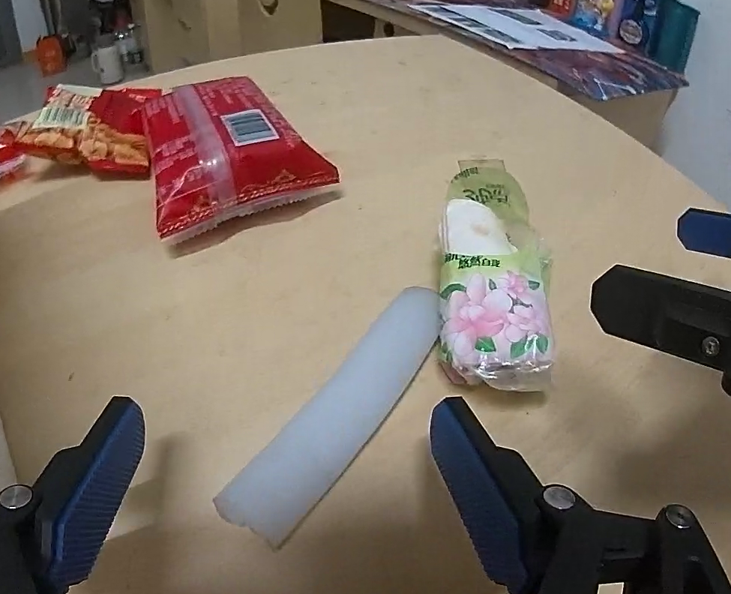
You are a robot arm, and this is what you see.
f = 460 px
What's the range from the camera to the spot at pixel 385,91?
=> Approx. 13.4 inches
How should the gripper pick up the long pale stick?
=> Grip it gently across its narrow width near the middle and lift it slowly.
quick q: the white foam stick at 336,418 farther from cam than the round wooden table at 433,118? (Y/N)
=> N
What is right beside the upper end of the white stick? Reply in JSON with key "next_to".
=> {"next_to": "floral-printed plastic pack"}
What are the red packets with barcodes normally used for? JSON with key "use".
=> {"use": "holding packaged snacks"}
